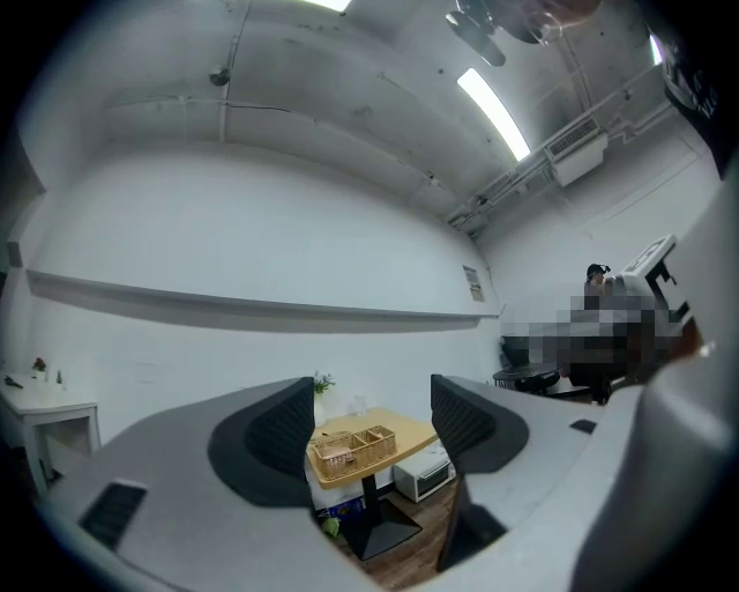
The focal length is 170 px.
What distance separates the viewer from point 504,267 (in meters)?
2.51

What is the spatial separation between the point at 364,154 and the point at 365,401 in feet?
7.56

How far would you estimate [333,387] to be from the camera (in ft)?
3.50

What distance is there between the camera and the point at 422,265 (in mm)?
1806

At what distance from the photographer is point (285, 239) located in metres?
1.13

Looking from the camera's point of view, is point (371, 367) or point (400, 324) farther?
point (400, 324)

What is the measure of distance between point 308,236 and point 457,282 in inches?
70.02

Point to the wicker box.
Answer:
(352, 449)

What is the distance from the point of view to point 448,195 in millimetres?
2180

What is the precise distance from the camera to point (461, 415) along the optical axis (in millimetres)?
61

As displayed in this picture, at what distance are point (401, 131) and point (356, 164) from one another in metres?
0.63

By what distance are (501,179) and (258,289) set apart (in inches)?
124.91

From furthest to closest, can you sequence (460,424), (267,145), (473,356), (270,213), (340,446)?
(473,356) → (267,145) → (270,213) → (340,446) → (460,424)

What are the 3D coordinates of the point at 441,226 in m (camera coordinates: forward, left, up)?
(2.482, -1.038, 1.020)

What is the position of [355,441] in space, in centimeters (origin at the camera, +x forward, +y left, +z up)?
(59.0, 7.9, -61.6)

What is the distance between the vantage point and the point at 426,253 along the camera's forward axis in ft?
6.38

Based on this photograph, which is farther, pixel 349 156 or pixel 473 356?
pixel 473 356

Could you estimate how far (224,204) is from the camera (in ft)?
3.16
